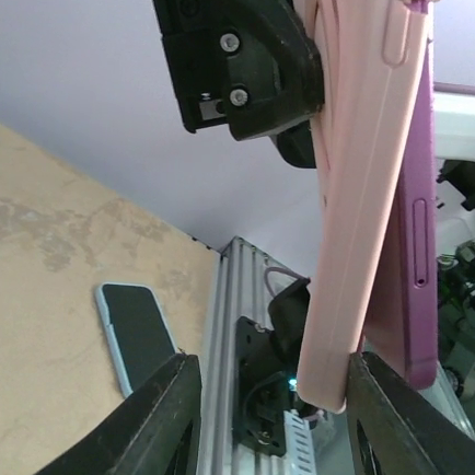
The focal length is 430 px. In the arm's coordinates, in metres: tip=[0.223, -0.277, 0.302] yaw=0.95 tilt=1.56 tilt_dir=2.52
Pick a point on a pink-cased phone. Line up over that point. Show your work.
Pink-cased phone: pixel (363, 16)
Going straight down, the gripper lands at: (272, 377)
Offset right in the picture ≈ -0.030 m, ignoring height (the point only appears right of the landing spot because of the viewpoint)
Offset up in the picture ≈ 0.011 m
Picture right, in the arm's axes = (cos(yaw), sin(yaw)) = (cos(0.95), sin(0.95)) = (0.582, 0.813)
Picture up, in the arm's axes = (-sin(yaw), cos(yaw)) = (-0.813, 0.582)
Move = offset right × picture right + offset up × picture up = -0.030 × (0.582, 0.813) + 0.011 × (-0.813, 0.582) = (-0.026, -0.018) m
Goal = tip + move = (0.223, -0.277) + (-0.026, -0.018) = (0.197, -0.295) m
Distance to move = √((-0.026)² + (-0.018)²) = 0.032 m
Already lined up (within 0.02 m)? 0.032 ≥ 0.02, so no
